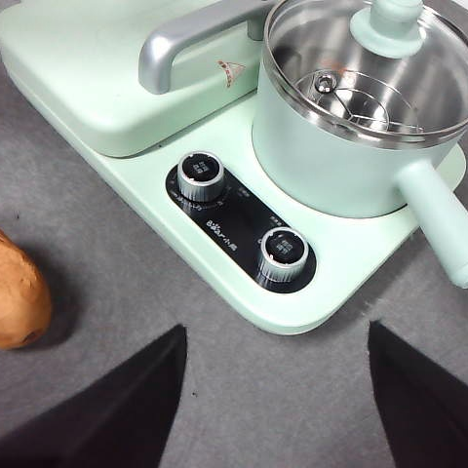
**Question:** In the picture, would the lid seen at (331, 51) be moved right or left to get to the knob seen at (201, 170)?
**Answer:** Left.

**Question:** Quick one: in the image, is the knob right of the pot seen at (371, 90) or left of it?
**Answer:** Left.

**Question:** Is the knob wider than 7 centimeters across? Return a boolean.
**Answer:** False

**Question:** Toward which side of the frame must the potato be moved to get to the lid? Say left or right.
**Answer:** Right.

